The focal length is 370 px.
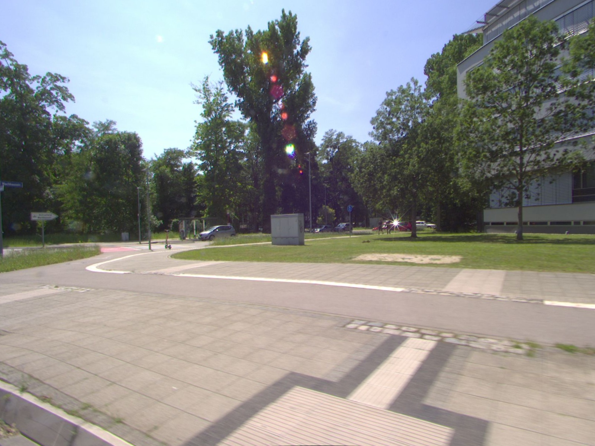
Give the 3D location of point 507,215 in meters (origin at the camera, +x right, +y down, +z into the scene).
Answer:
(17.82, -0.66, 30.12)

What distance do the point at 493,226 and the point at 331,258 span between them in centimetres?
2628

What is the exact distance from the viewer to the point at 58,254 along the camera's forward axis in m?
15.9

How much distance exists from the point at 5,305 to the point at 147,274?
10.5 feet

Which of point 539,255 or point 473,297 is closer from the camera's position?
point 473,297

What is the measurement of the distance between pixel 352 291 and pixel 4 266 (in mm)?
12773

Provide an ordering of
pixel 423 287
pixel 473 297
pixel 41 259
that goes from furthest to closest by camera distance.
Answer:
pixel 41 259 > pixel 423 287 > pixel 473 297

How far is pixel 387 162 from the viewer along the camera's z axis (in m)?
30.5

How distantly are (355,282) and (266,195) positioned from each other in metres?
51.2

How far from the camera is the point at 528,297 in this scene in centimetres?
549

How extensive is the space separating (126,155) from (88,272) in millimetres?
36029

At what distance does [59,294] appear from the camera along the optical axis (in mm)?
7470

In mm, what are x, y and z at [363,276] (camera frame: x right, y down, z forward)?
(1447, 1123, 7920)

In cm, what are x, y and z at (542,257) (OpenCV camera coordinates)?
(659, 90, 949)

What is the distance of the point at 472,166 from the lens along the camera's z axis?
18.2 meters

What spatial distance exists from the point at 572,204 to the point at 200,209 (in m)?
52.8

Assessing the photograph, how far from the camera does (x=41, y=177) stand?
40542mm

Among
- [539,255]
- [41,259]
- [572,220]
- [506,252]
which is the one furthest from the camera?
[572,220]

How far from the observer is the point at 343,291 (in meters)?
6.38

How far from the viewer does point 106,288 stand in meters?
7.91

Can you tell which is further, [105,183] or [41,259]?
[105,183]

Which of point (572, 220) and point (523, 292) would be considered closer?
point (523, 292)

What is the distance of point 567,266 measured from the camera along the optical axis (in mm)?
8072
